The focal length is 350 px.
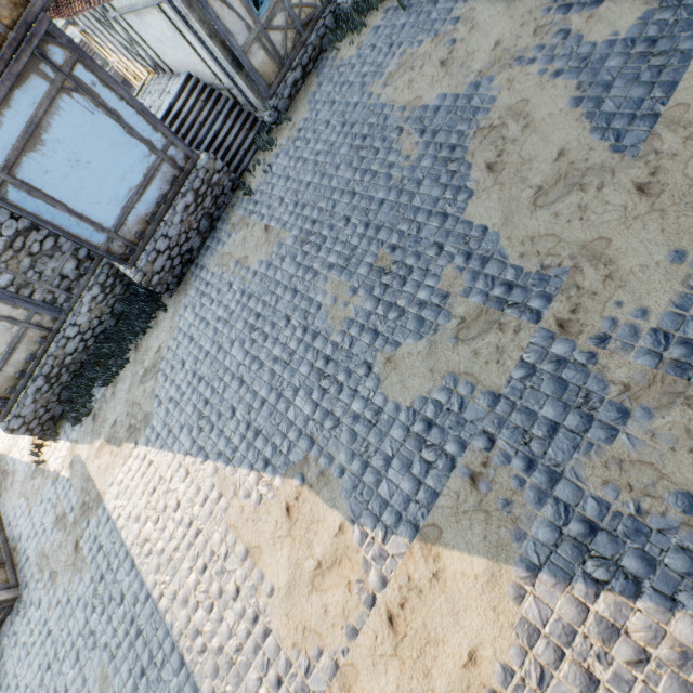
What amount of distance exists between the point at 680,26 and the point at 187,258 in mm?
9438

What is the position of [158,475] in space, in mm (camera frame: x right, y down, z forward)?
(-3755, 2586, 6926)

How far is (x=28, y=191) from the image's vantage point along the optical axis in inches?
240

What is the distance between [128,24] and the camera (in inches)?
314

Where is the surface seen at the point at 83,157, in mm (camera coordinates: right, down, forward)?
(-4905, -3530, 6473)

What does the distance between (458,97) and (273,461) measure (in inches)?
280

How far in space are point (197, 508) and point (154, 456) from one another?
67.9 inches

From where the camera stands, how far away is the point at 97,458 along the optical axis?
316 inches

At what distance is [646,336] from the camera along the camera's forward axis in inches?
153

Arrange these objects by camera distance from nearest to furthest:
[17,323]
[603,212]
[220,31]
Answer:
[603,212], [220,31], [17,323]

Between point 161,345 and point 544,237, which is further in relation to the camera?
point 161,345

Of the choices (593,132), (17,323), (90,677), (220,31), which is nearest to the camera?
(593,132)

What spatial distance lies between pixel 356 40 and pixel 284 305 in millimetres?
6668

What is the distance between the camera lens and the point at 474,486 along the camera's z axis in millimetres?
4262

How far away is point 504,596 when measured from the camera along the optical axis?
3.82 metres

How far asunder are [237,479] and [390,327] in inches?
145

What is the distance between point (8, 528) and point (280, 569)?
879 cm

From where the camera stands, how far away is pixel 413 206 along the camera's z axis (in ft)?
19.5

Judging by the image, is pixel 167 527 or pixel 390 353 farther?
pixel 167 527

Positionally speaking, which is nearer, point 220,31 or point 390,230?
point 390,230

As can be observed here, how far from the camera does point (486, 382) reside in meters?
4.55

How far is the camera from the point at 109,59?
33.9 feet

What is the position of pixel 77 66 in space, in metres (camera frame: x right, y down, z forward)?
(-4.60, -4.78, 5.92)
